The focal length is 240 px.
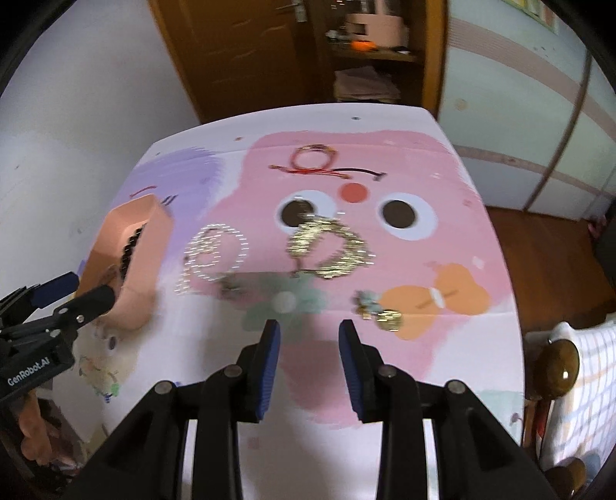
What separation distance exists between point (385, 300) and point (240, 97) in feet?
5.004

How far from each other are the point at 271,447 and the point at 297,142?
38.5 cm

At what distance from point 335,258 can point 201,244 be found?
156 millimetres

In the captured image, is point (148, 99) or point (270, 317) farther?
point (148, 99)

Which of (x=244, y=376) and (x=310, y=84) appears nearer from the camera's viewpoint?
(x=244, y=376)

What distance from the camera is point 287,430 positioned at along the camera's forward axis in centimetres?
15.3

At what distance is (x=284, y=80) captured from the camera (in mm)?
1062

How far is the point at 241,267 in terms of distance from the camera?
233 millimetres

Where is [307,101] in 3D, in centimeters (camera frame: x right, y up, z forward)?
(-0.8, 100.1, 119.0)

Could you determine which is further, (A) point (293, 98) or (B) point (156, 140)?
(A) point (293, 98)

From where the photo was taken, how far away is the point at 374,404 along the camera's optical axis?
62 millimetres

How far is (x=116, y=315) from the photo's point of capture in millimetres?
180

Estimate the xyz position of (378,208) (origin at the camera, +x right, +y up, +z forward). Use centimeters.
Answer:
(7.6, 6.2, 24.6)

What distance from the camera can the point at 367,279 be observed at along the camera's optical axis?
208 mm

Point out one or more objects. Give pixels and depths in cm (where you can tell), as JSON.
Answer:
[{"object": "pearl necklace", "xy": [211, 253]}, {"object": "charm", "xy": [385, 317], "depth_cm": 18.9}, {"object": "chair post", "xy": [554, 369]}]

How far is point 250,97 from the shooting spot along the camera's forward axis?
1161 millimetres

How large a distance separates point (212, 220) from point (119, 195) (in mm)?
316

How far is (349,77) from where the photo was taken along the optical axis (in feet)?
2.855
